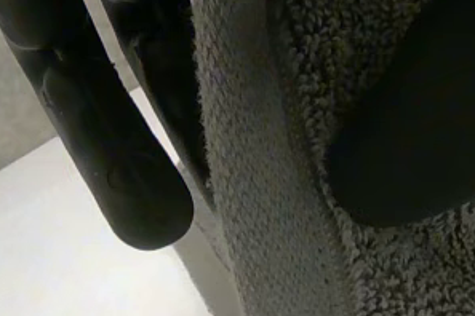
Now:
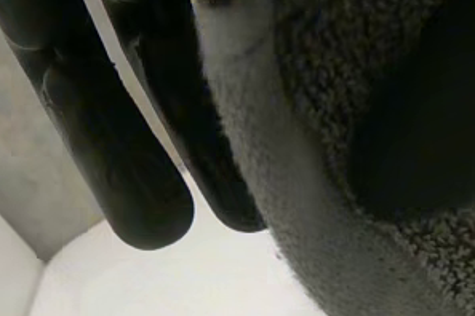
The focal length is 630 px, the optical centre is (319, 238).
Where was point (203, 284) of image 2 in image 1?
[76, 240]
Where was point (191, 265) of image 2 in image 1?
[66, 221]
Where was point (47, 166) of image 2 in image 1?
out of view
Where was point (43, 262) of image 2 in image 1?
out of view
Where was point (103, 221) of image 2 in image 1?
out of view
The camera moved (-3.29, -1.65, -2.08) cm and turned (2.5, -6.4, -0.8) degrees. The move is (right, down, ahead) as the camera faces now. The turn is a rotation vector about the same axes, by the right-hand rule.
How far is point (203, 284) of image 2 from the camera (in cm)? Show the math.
In image 1: (76, 240)
Lens distortion: small
Corrected for the turn = (76, 240) rotated by (-2.5, 6.4, 0.8) degrees = (153, 264)
Shift in x = 153 - 203 = -50 px
Pixels from centre = 153 - 319 = -166 px
Depth = (focal length × move right - pixels from centre × move ahead) / shift = (630 × (-3.29) - (-166) × (-2.08)) / (-50) = (-2072.7 - 345.28) / (-50) = -2417.98 / (-50) = 48.4 cm
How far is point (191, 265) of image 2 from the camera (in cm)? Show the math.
In image 1: (66, 221)
Lens distortion: small
Corrected for the turn = (66, 221) rotated by (-2.5, 6.4, 0.8) degrees = (145, 246)
Shift in x = 145 - 191 = -46 px
Pixels from centre = 145 - 319 = -174 px
Depth = (focal length × move right - pixels from centre × move ahead) / shift = (630 × (-3.29) - (-174) × (-2.08)) / (-46) = (-2072.7 - 361.92) / (-46) = -2434.62 / (-46) = 52.9 cm
